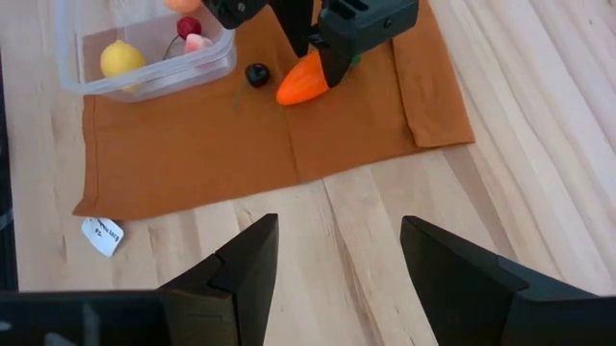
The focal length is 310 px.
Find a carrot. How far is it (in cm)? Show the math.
Position in the image: (304, 86)
Edges: (294, 67), (305, 100)
Size in the image = √((305 − 294)² + (100 − 67)²) = 35 px
True size ≈ 3.3 cm
Distance = focal length × true size ÷ size in the image = 310 × 3.3 ÷ 35 = 29.2 cm
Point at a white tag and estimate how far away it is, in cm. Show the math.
Position in the image: (103, 234)
Edges: (93, 245), (110, 220)
Size in the image = √((110 − 93)² + (245 − 220)²) = 30 px
True size ≈ 3.2 cm
Distance = focal length × true size ÷ size in the image = 310 × 3.2 ÷ 30 = 33.1 cm
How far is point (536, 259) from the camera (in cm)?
27.0
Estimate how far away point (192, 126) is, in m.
0.332
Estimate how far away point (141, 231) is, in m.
0.318
